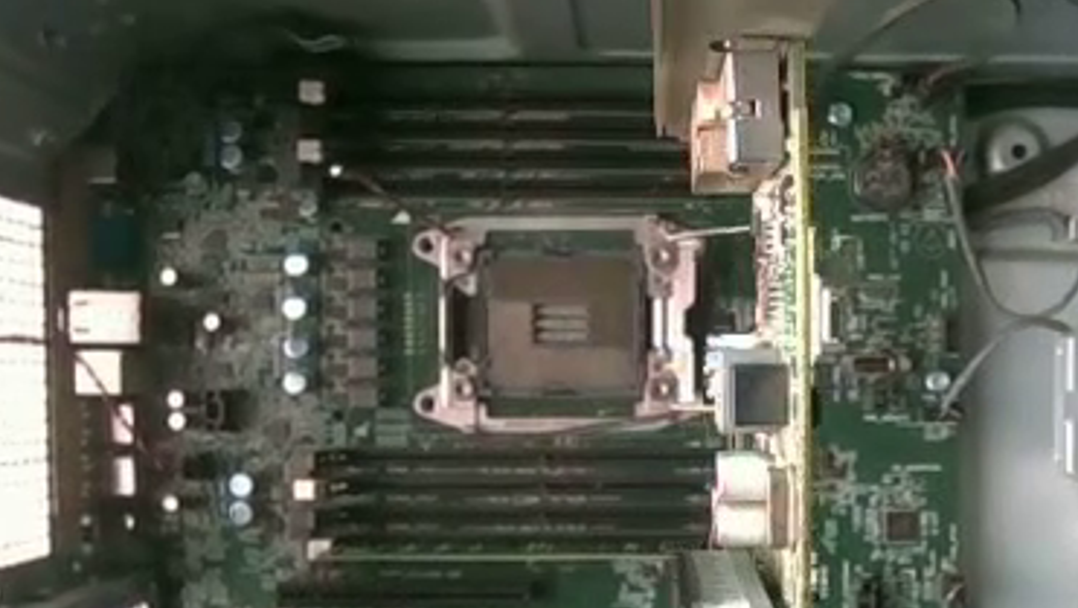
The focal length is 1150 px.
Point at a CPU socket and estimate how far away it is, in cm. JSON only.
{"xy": [559, 306], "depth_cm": 40.5}
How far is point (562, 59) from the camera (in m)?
0.40
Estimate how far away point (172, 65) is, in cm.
39.7
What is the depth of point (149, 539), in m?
0.40
